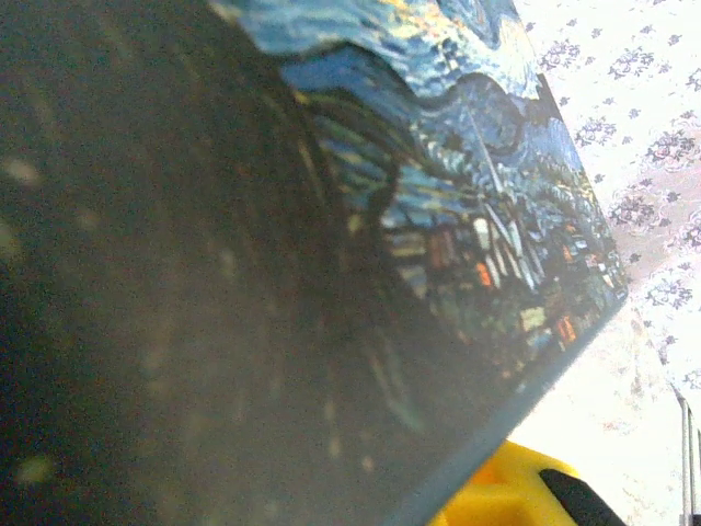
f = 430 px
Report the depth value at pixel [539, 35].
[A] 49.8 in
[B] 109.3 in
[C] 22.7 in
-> [C]
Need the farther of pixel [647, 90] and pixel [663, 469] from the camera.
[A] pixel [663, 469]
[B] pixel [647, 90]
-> [B]
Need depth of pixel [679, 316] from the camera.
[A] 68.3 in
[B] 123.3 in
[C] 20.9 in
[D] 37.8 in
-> [C]
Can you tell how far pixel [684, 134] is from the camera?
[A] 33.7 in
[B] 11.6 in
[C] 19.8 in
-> [C]
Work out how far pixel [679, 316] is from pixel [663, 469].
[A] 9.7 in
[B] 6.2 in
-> [A]
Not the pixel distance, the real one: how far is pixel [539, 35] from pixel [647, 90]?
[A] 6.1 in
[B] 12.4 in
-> [A]
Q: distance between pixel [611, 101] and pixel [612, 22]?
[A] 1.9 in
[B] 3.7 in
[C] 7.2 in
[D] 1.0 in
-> [B]
